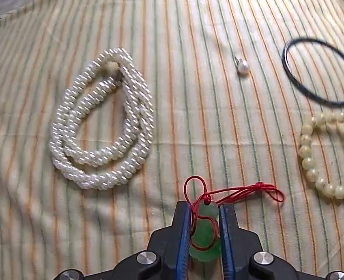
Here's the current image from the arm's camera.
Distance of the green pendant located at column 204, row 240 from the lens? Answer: 4.6 inches.
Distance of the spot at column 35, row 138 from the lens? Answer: 5.9 inches.
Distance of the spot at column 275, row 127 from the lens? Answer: 5.8 inches.
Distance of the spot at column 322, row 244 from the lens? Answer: 4.6 inches.
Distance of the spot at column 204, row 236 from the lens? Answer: 4.7 inches.
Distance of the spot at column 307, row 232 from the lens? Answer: 4.8 inches.
